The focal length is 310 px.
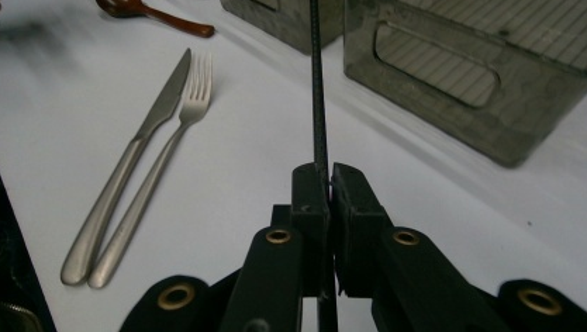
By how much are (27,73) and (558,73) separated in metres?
0.455

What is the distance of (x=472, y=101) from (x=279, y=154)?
12.7 cm

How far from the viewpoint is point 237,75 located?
0.906ft

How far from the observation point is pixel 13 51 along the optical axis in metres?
0.359

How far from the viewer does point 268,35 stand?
305 mm

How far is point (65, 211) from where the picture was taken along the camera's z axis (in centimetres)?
21.6

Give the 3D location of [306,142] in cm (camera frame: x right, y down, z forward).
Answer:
(0.9, -1.7, 22.1)

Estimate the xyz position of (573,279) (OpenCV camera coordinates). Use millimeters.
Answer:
(141, 57, 153)

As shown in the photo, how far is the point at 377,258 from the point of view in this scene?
0.068 meters

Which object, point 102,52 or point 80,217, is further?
point 102,52

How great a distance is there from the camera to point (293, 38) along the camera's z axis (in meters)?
0.279

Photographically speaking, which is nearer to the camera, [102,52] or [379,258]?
[379,258]

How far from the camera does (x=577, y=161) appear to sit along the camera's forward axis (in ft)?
0.628

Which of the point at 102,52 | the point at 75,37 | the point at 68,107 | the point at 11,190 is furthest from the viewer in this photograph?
the point at 75,37

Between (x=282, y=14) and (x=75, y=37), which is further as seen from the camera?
(x=75, y=37)

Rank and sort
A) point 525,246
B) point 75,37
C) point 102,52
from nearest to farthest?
point 525,246 → point 102,52 → point 75,37

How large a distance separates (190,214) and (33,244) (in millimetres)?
109

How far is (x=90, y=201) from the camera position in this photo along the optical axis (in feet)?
0.714

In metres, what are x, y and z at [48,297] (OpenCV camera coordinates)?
(-0.145, 0.078, 0.180)

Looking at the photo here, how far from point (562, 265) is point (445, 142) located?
9.1cm

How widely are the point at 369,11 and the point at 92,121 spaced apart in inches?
9.68

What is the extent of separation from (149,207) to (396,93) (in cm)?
19.3

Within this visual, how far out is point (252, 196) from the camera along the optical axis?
7.94 inches
